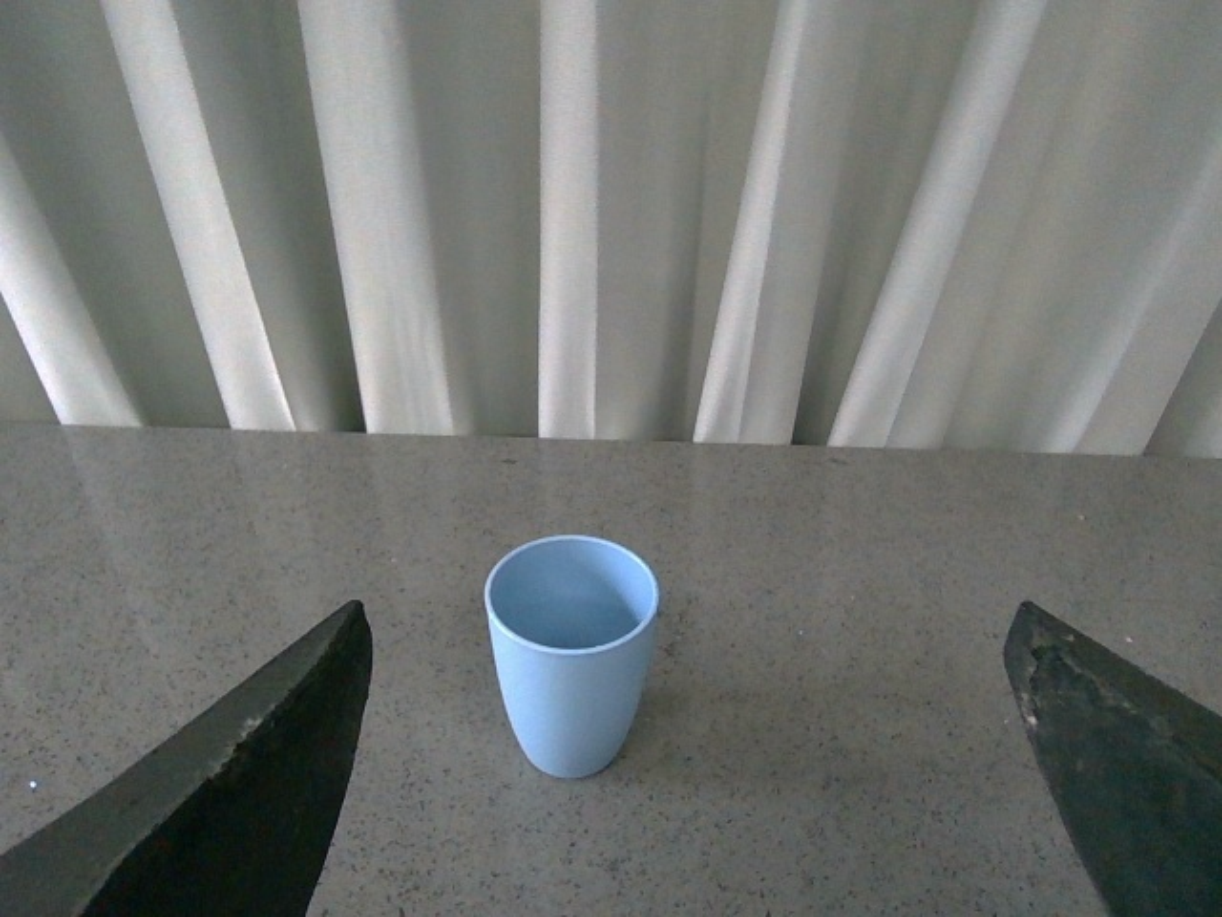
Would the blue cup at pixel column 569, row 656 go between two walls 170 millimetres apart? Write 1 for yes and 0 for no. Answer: 1
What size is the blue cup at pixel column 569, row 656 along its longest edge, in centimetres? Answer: About 11.9 centimetres
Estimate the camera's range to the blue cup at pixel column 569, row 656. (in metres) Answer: About 0.311 metres
